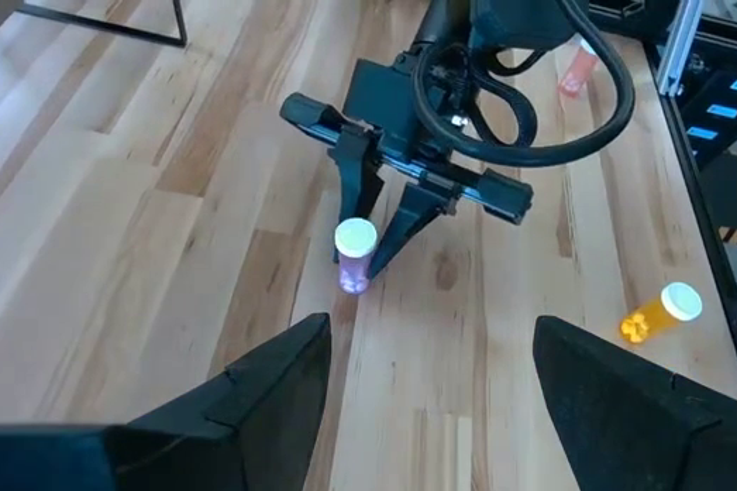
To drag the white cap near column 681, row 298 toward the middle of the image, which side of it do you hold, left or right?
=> left
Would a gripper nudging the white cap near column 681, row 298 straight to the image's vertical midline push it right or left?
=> left
